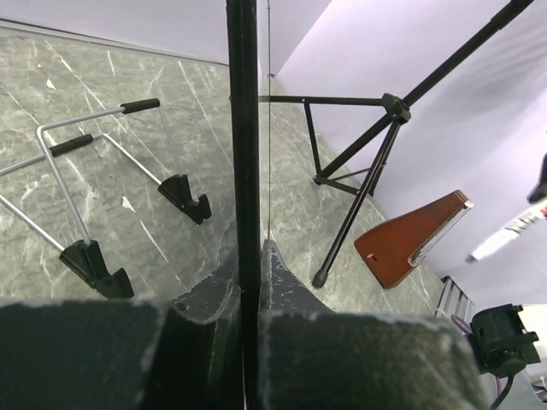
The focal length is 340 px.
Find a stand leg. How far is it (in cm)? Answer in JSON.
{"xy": [320, 278], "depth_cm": 49.2}
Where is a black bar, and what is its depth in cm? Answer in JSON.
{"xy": [436, 77], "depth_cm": 52.7}
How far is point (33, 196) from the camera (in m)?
0.33
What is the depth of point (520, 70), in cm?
66.5
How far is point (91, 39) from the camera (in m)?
0.56
